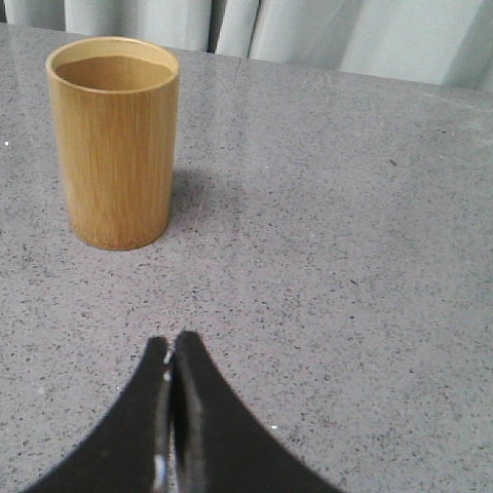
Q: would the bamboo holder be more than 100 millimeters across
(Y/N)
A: N.
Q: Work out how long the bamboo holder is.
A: 146 millimeters.
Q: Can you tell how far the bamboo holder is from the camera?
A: 290 millimeters.
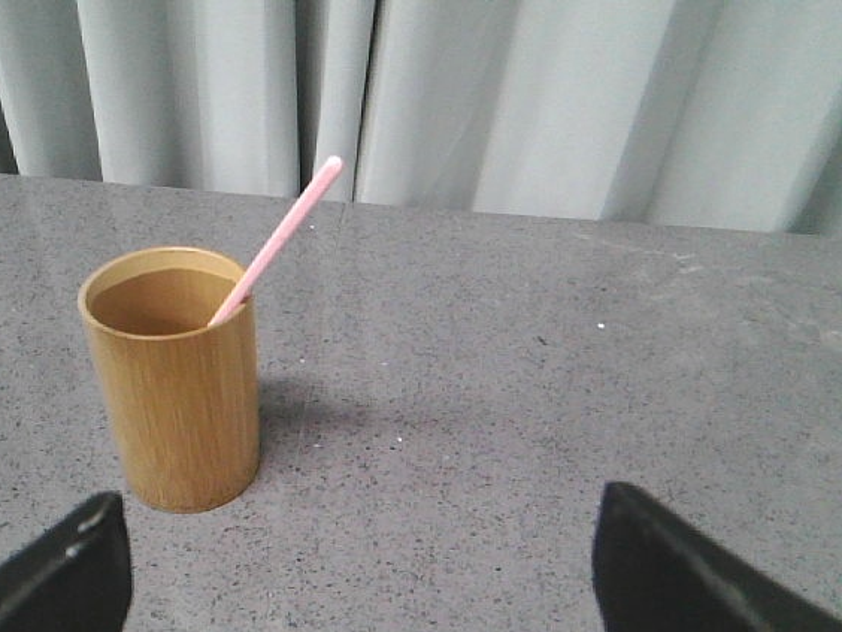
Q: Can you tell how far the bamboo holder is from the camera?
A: 349 millimeters.
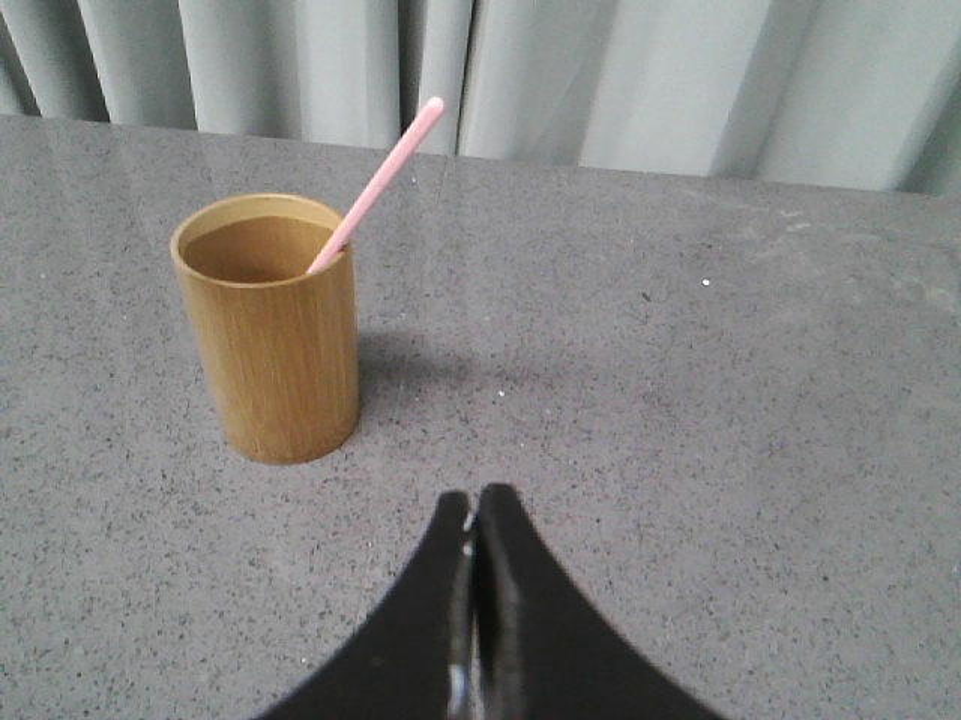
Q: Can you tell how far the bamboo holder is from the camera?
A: 343 millimeters.
